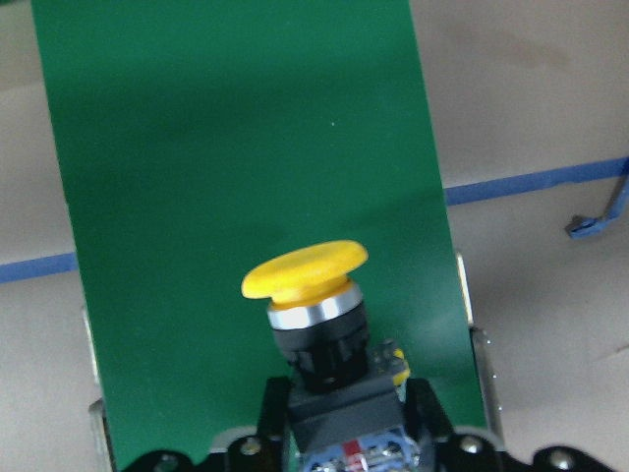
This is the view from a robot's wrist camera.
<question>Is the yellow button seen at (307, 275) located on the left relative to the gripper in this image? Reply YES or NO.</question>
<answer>YES.</answer>
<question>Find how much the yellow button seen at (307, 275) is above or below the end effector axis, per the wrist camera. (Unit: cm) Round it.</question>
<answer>5 up</answer>
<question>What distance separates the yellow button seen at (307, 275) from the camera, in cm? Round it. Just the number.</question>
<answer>14</answer>
